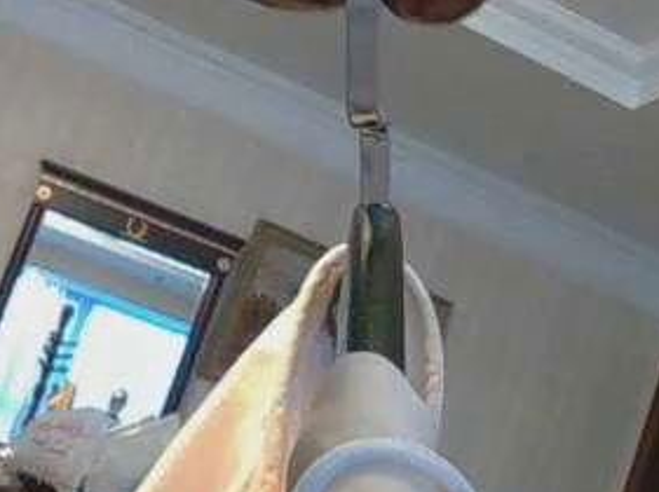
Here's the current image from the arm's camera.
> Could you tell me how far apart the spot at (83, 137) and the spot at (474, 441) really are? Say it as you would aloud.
One hundred eighty-four centimetres.
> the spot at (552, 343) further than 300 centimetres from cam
Yes.
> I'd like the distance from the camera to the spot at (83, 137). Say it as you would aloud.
Three hundred twenty-six centimetres.
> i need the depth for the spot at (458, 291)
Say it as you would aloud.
Three hundred fifty-nine centimetres.
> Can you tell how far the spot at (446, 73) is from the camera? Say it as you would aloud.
Two hundred ninety-six centimetres.
